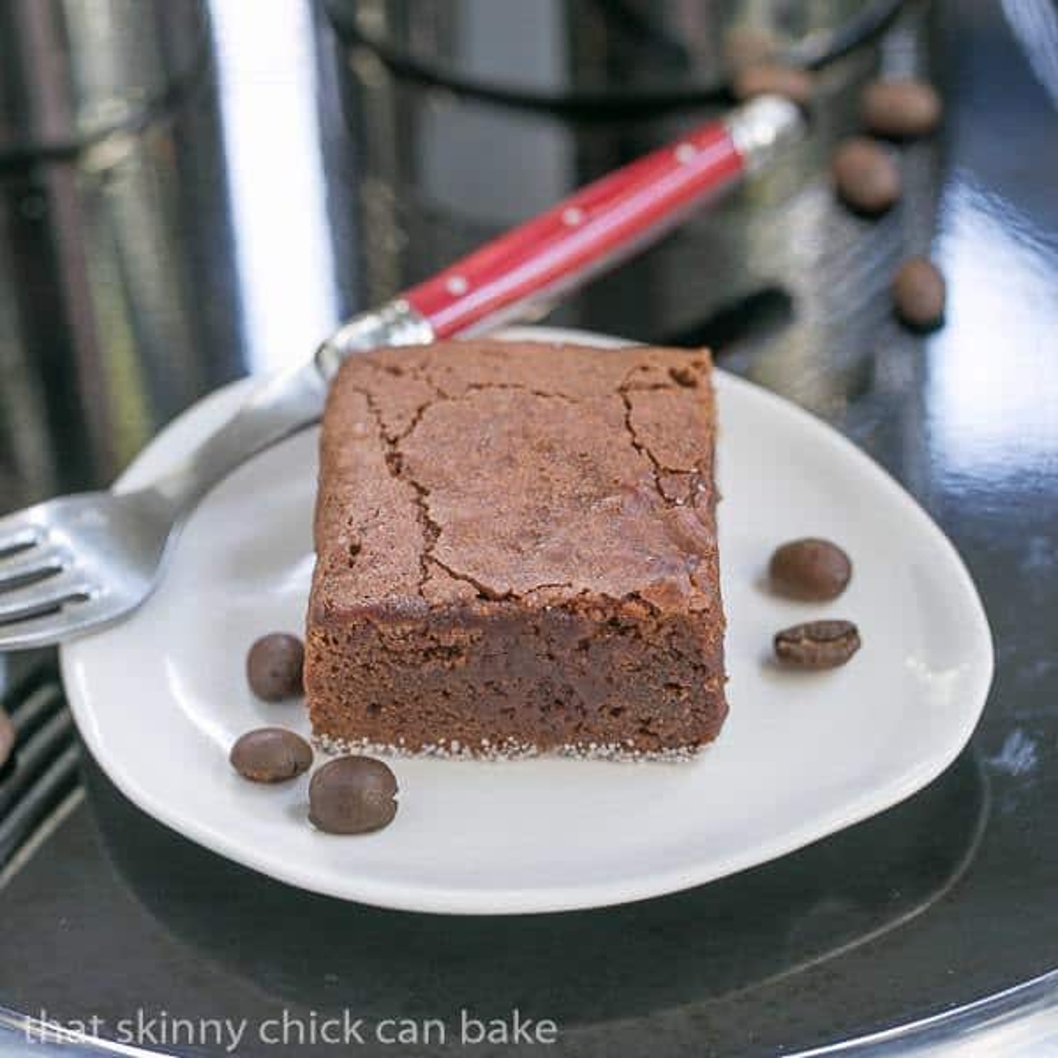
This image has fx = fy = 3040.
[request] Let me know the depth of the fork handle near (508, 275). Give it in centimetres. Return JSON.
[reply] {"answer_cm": 47.1}
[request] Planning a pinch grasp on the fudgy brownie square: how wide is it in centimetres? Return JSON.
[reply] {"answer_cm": 5.7}
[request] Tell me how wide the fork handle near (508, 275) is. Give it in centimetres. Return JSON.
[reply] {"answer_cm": 1.2}
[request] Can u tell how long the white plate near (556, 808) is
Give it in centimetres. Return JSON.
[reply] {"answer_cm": 12.3}
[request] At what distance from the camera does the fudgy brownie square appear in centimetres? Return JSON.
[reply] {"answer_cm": 39.9}
